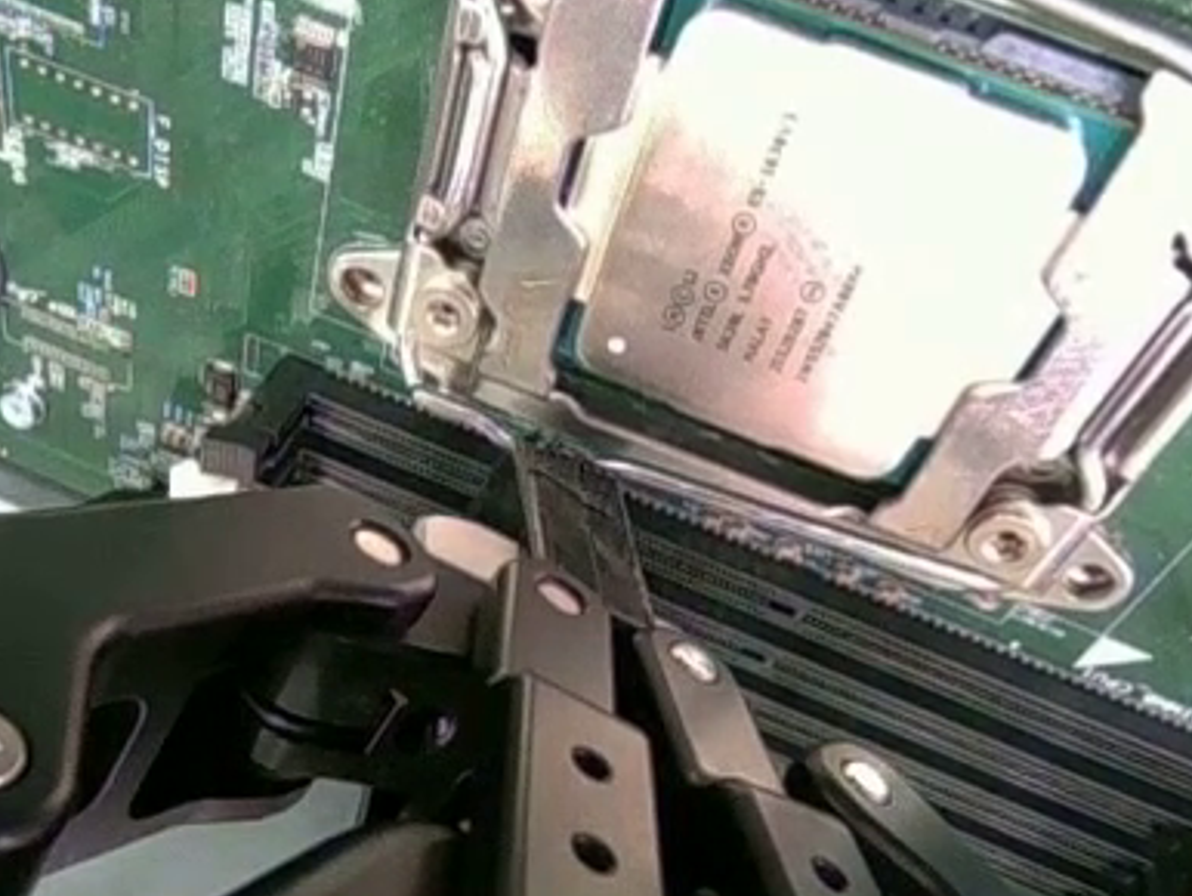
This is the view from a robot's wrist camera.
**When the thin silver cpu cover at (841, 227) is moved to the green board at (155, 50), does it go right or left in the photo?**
left

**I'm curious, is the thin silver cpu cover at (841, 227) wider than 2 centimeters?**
Yep.

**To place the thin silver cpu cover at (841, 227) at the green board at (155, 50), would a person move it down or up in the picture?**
up

